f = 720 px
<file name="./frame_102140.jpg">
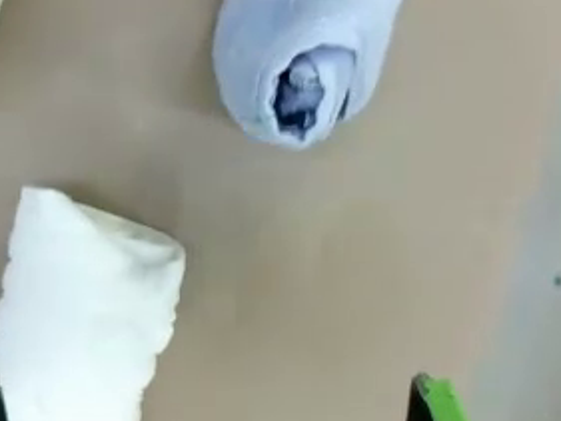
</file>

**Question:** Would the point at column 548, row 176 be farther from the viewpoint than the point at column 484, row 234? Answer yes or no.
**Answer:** yes

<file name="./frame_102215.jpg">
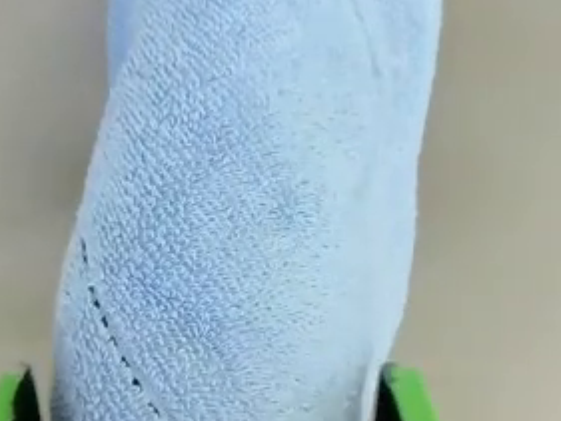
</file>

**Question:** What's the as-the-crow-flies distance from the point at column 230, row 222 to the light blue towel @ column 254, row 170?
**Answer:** 10 millimetres or so.

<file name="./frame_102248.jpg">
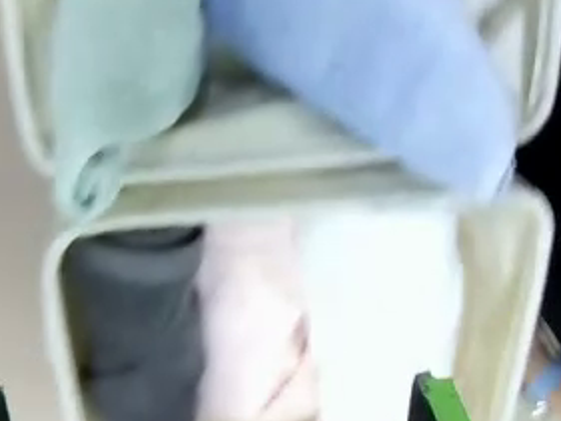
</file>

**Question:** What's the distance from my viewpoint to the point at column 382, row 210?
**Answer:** 369 millimetres from the camera.

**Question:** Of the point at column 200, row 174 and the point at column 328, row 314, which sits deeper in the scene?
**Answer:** The point at column 328, row 314 is more distant.

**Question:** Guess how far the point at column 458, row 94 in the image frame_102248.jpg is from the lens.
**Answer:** Somewhere near 334 millimetres.

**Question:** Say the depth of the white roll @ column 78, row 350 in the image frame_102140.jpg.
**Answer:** Roughly 337 millimetres.

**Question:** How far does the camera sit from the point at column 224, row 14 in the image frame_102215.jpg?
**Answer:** That's 130 millimetres.

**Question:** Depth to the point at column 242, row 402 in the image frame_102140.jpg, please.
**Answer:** Close to 435 millimetres.

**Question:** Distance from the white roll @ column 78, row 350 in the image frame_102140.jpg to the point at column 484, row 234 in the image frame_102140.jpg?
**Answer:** About 267 millimetres, straight-line.

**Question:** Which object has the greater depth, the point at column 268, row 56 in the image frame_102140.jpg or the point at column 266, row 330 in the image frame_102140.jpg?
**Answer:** That would be the point at column 266, row 330 in the image frame_102140.jpg.

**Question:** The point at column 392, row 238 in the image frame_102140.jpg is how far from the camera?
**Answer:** Depth: 447 millimetres.

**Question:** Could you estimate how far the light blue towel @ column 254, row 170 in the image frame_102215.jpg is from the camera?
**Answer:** Estimated at 126 millimetres.

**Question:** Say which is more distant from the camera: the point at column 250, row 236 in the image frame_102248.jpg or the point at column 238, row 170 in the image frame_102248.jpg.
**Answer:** That's the point at column 250, row 236 in the image frame_102248.jpg.

